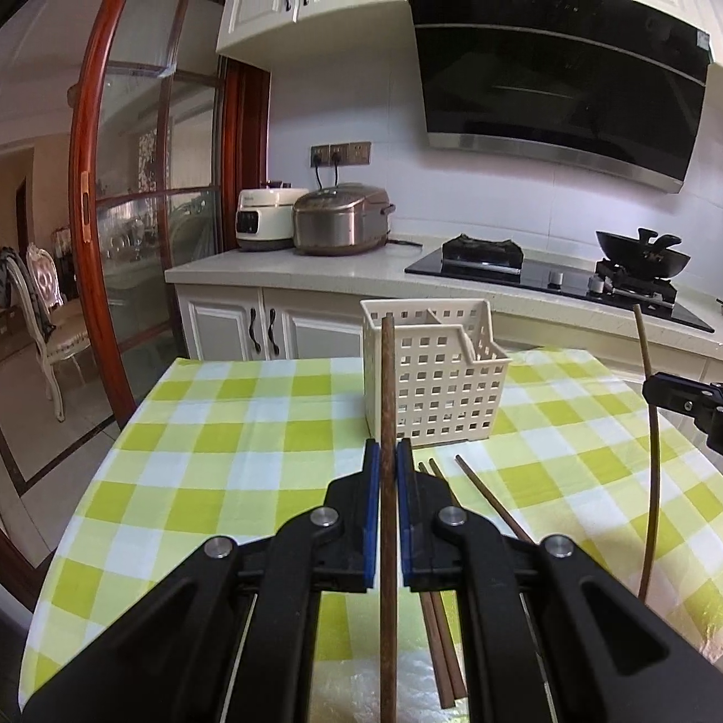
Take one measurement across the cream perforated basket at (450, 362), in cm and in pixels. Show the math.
Real span ≈ 16.2 cm
Edge pixels: (434, 299), (440, 443)
Apparent span = √((440 - 434)² + (443 - 299)²) = 144 px
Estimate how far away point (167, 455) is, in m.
0.33
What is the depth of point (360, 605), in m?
0.21
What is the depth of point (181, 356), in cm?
123.2
